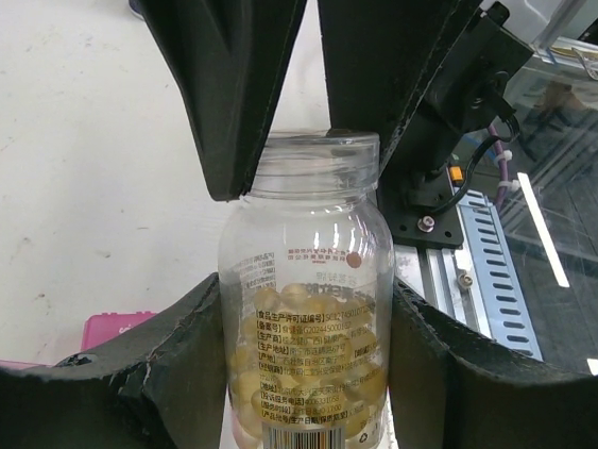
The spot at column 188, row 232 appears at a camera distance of 11.6 inches.
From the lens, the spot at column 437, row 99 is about 11.3 inches away.
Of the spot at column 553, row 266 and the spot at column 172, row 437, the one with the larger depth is the spot at column 553, row 266.
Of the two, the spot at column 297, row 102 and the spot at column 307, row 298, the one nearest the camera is the spot at column 307, row 298.
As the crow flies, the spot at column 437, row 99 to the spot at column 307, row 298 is 9.2 inches.
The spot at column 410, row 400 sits 4.0 inches from the camera.
